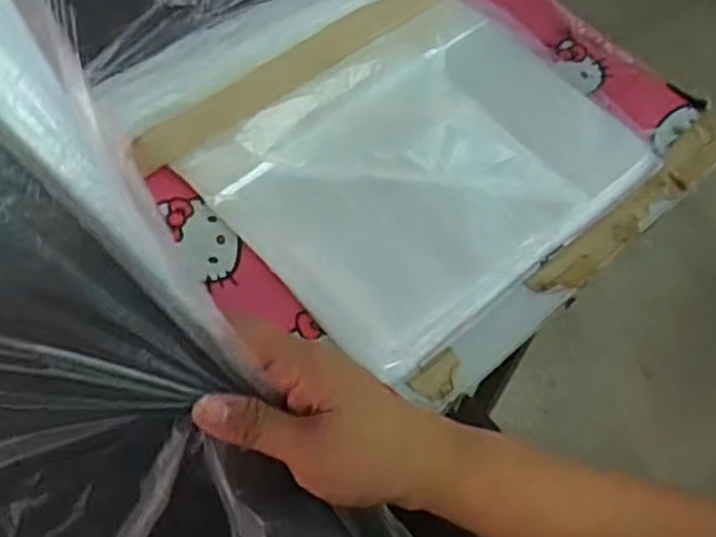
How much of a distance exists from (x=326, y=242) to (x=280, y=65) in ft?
0.582

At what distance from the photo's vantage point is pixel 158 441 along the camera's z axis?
345mm

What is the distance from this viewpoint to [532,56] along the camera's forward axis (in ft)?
2.390

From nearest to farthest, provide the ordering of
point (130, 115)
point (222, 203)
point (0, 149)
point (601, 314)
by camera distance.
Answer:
1. point (0, 149)
2. point (130, 115)
3. point (222, 203)
4. point (601, 314)

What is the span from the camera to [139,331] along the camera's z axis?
32.6 cm

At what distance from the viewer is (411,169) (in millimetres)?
668

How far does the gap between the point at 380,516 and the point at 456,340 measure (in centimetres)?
23.3

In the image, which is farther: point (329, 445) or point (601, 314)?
point (601, 314)

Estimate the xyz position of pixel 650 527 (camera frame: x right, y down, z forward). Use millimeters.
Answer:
(135, 120, 360)

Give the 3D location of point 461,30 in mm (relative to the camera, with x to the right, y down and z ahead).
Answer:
(99, -226, 733)

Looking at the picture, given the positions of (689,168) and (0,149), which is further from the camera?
(689,168)

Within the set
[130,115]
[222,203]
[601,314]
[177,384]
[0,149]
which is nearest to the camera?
[0,149]

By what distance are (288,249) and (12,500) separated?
332mm

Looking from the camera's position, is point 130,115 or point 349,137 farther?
point 349,137

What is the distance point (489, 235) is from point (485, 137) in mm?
93

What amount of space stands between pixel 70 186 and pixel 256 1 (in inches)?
14.46

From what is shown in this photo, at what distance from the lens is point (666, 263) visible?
1466 mm

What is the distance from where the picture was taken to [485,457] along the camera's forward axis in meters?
0.367

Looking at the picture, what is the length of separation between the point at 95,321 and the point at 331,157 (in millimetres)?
377

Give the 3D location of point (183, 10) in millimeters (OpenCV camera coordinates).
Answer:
(-140, -206, 616)

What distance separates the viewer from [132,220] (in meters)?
0.318

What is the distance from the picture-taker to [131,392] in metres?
0.335

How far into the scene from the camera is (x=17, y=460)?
32.9 centimetres
